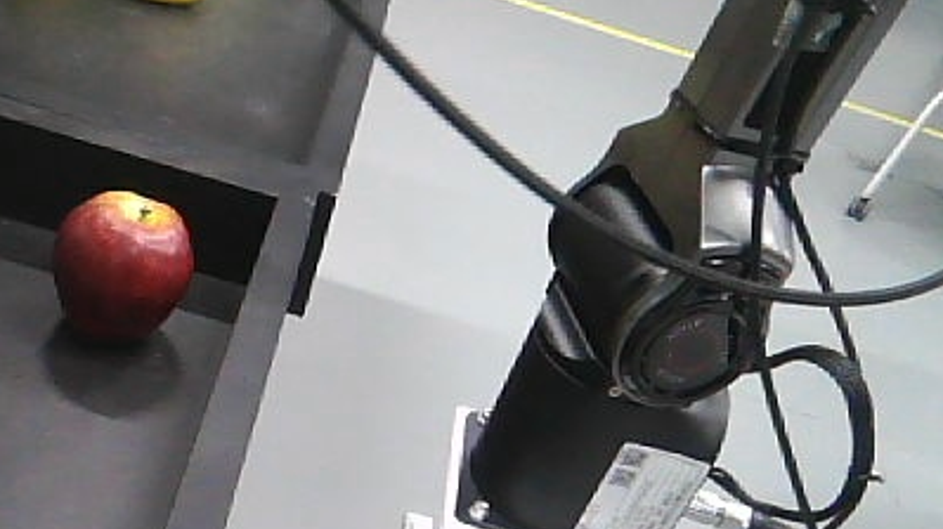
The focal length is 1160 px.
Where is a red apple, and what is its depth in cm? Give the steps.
Position in the image: (124, 258)
Edge pixels: (122, 192), (122, 341)
Apparent size = 341 − 192 = 149 px
Real size ≈ 8.4 cm
Distance = focal length × real size / apparent size = 1160 × 8.4 / 149 = 65.4 cm
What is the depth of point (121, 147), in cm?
71.9
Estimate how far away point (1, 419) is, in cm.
61.3
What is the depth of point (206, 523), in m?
0.503
